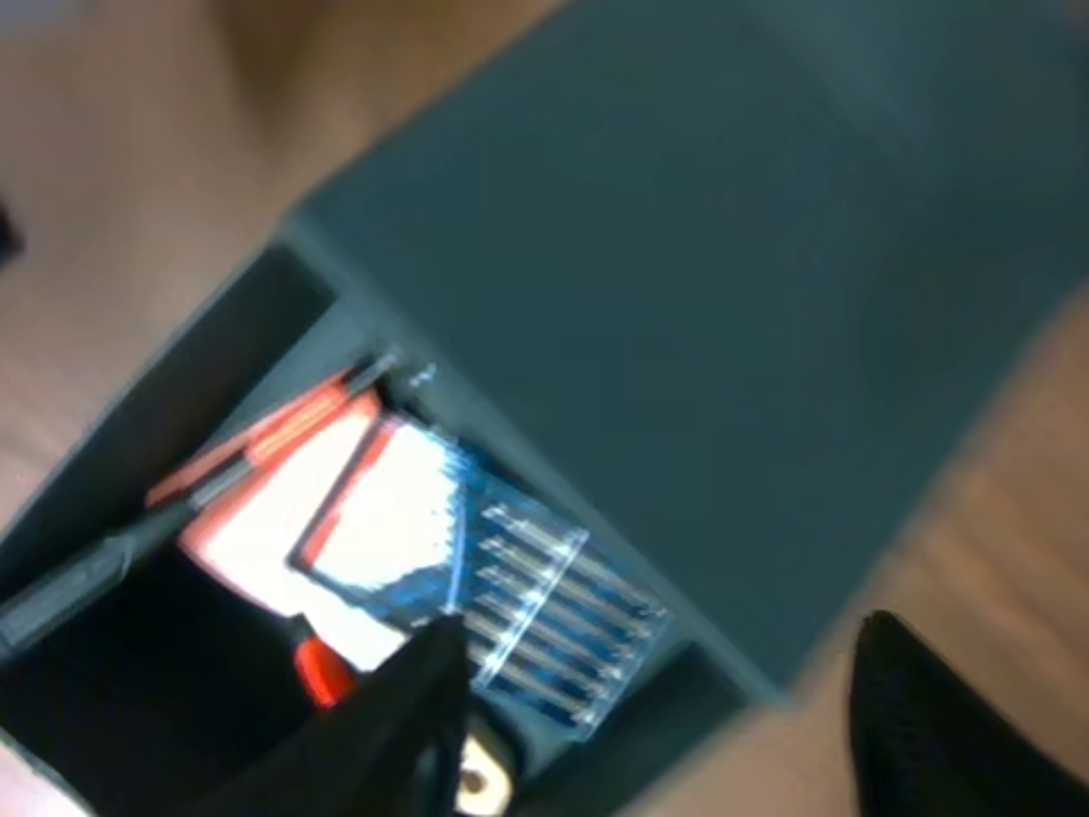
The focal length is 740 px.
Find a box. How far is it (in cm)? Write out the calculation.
Position in the image: (713, 250)
Endpoints: (313, 197), (827, 626)
Size in the image = sqrt((827 - 313)^2 + (626 - 197)^2) = 670 px
Actual size ≈ 19.1 cm
Depth = focal length * actual size / size in the image = 740 * 19.1 / 670 = 21.1 cm
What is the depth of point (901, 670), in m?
0.076
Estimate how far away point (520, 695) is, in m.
0.287
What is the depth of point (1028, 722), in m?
0.299
